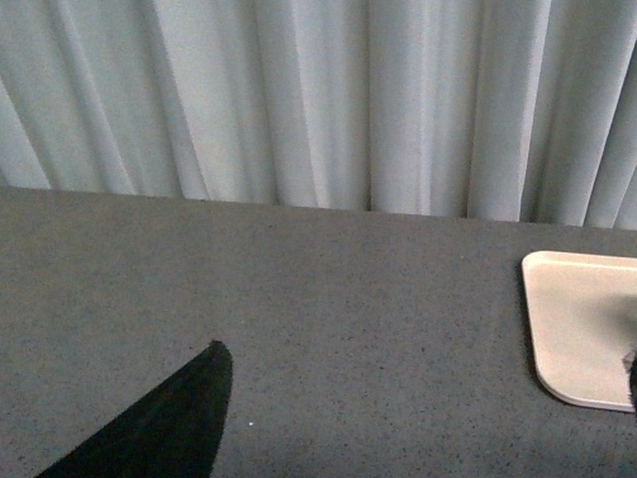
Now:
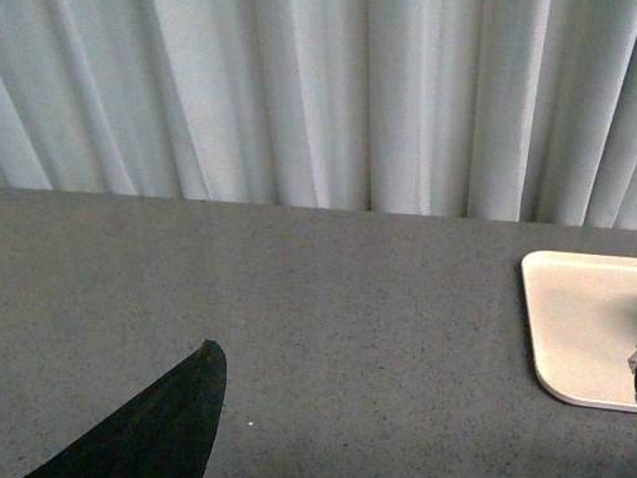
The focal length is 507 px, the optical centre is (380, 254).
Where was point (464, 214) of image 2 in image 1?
[464, 215]
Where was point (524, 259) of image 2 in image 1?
[525, 259]
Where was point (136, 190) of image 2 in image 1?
[135, 190]
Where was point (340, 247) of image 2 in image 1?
[339, 247]
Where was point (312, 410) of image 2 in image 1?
[312, 410]
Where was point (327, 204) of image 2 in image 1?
[327, 204]
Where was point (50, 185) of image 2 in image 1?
[48, 184]
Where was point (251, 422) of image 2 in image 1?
[251, 423]
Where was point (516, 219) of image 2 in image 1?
[516, 220]
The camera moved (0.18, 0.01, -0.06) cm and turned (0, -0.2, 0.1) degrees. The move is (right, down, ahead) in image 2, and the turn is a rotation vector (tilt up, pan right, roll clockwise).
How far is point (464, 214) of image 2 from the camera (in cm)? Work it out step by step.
Match in image 1: (464, 215)
Lens distortion: small
Without the rotation = (464, 215) rotated by (0, 0.2, -0.1) degrees = (466, 215)
Parallax in x = 466 − 464 = 2 px, too small to triangulate
Estimated depth ≈ 70.4 cm
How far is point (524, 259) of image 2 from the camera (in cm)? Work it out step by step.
Match in image 1: (525, 259)
Lens distortion: small
Without the rotation = (525, 259) rotated by (0, 0.2, -0.1) degrees = (527, 259)
Parallax in x = 527 − 524 = 3 px, too small to triangulate
Estimated depth ≈ 57.2 cm
